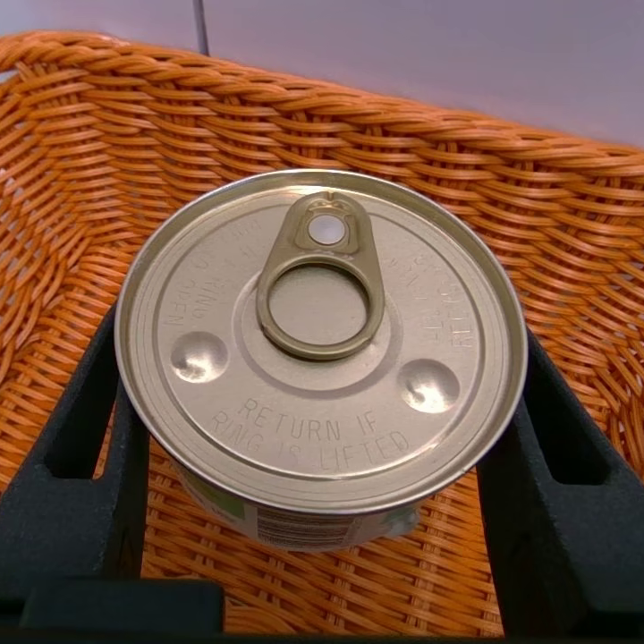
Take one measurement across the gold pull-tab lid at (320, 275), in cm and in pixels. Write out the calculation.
Physical size: about 2.0 cm
Endpoints: (260, 275), (380, 275)
Size in pixels = 380 - 260 = 120 px
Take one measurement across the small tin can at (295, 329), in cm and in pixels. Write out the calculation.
Physical size: about 6.5 cm
Endpoints: (176, 213), (451, 480)
Size in pixels = sqrt((451 - 176)^2 + (480 - 213)^2) = 383 px
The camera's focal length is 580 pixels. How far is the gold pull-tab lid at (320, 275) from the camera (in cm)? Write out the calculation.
Depth = focal length * physical size / size in pixels = 580 * 2.0 / 120 = 9.7 cm
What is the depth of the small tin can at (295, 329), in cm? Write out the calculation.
Depth = focal length * physical size / size in pixels = 580 * 6.5 / 383 = 9.8 cm
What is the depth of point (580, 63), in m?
0.16
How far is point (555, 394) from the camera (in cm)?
9.7
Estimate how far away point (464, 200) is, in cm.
19.3
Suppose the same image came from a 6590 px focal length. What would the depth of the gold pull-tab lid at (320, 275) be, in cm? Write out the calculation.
Depth = focal length * physical size / size in pixels = 6590 * 2.0 / 120 = 109.8 cm
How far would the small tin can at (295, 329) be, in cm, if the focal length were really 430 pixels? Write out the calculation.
Depth = focal length * physical size / size in pixels = 430 * 6.5 / 383 = 7.3 cm
